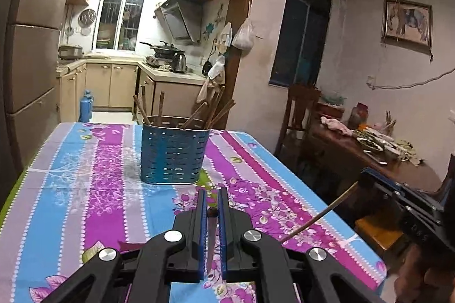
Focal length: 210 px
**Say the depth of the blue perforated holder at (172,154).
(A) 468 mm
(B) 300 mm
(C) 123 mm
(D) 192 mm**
A

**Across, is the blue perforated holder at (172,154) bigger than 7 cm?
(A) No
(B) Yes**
B

